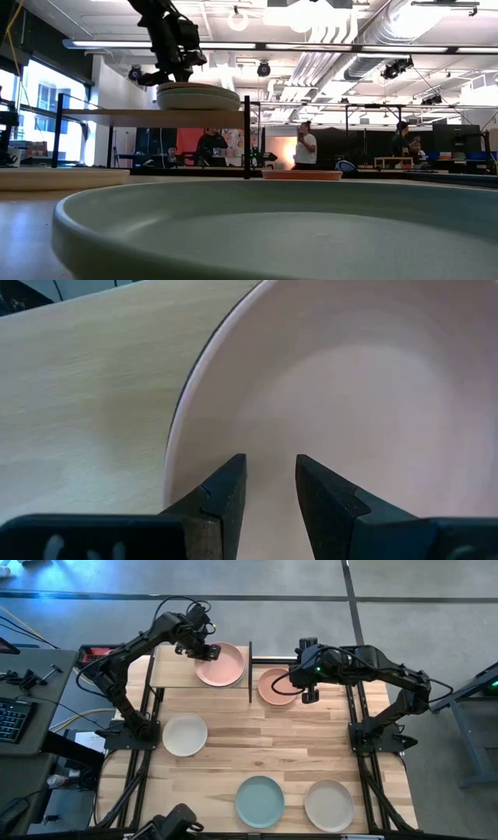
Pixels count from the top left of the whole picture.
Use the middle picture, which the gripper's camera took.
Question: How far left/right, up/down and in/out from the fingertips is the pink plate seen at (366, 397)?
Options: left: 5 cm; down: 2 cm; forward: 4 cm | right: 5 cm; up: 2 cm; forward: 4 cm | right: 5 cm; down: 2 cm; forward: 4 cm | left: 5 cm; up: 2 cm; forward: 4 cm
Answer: right: 5 cm; up: 2 cm; forward: 4 cm

